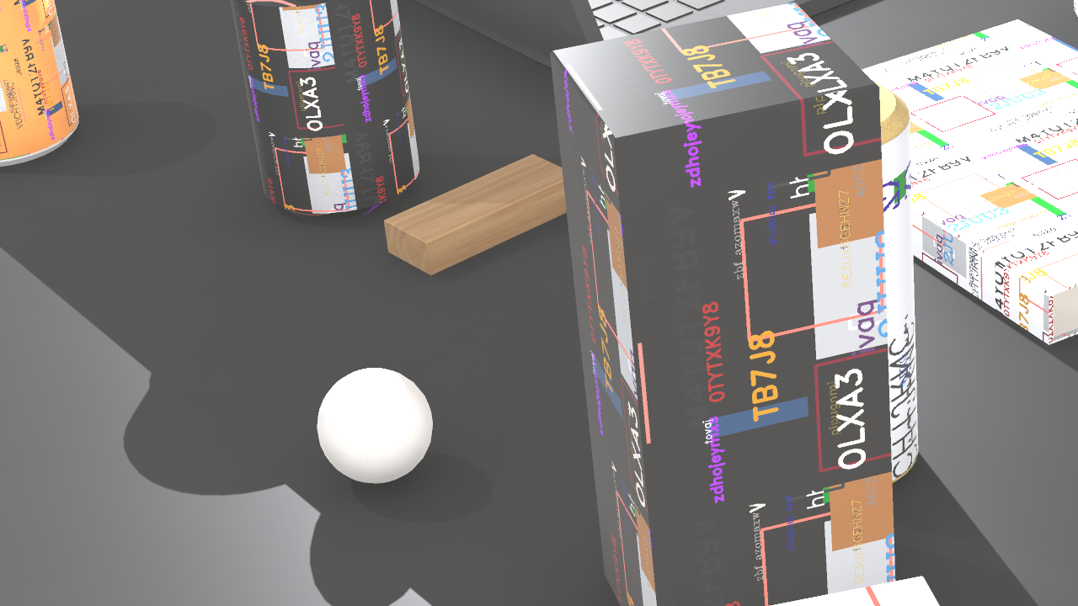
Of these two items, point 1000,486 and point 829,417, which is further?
point 1000,486

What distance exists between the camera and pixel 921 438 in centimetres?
83.7

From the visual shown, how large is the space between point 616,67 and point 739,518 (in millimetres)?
137

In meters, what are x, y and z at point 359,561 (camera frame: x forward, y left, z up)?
(0.806, 0.060, -0.086)

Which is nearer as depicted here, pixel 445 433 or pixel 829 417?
pixel 829 417

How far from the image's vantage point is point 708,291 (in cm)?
66.9

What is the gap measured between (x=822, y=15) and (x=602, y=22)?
10.6 cm

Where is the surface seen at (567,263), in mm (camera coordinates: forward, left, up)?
(970, -11, 16)

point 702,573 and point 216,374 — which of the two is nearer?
point 702,573

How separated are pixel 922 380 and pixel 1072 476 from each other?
0.08m

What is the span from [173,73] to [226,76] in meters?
0.03

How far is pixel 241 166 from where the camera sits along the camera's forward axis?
107.7cm

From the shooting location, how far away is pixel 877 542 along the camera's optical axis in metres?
0.72

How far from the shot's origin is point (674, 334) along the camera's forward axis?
672 mm

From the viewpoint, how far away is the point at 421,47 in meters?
1.17

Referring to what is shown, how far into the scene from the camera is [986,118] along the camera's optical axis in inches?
39.29

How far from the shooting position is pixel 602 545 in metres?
0.78
